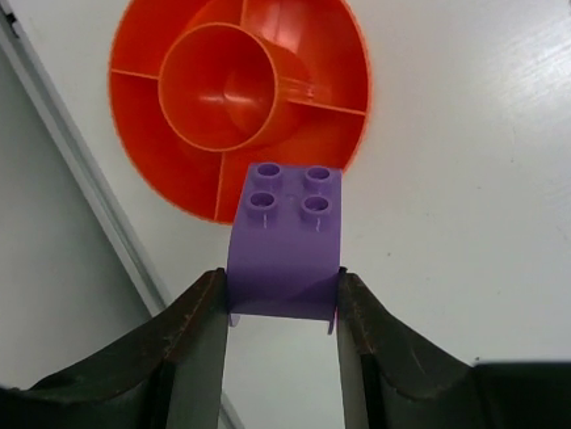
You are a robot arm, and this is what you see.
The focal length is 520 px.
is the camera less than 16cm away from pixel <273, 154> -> No.
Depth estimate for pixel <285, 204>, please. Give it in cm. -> Roughly 16.1cm.
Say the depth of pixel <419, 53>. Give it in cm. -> Roughly 33.9cm.
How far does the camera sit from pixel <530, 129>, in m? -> Roughly 0.331m.
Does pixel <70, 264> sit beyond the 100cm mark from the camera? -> No.
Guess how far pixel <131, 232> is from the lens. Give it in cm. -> Roughly 41.4cm.
